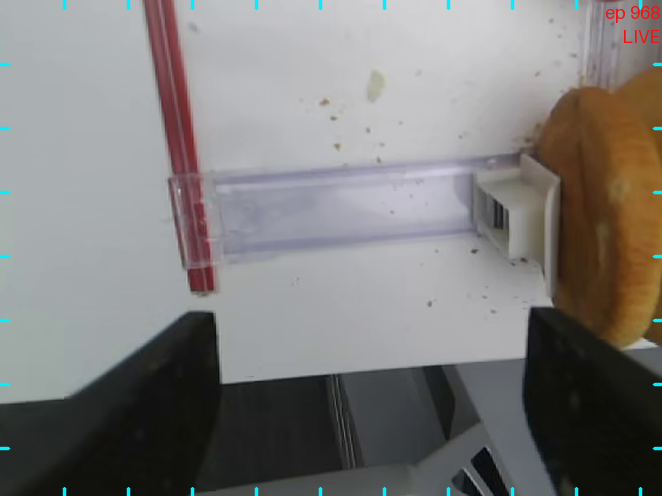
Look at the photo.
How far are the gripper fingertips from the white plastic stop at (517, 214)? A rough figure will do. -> 101 millimetres.
